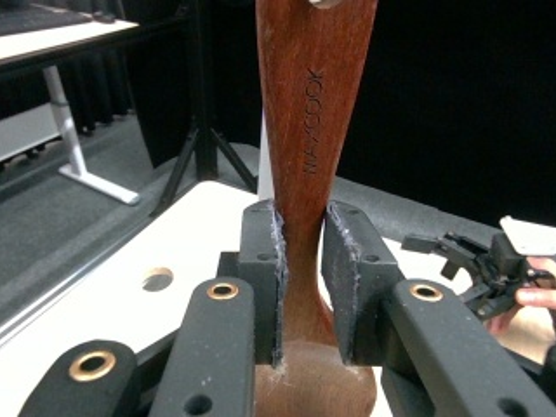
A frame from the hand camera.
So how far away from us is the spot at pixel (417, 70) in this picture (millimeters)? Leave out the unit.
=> 1291
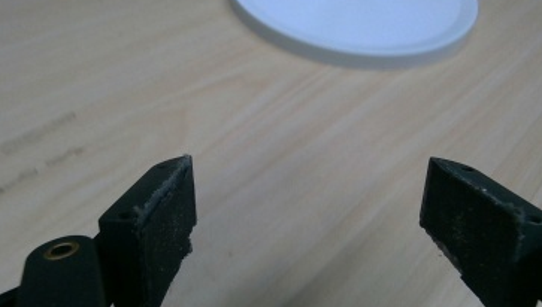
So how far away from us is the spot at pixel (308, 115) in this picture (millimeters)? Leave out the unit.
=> 198
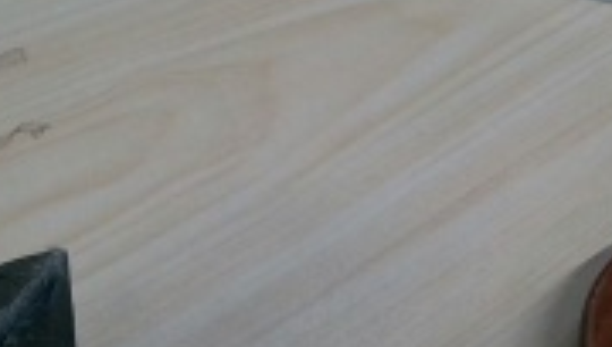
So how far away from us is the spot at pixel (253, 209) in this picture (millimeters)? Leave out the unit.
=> 168
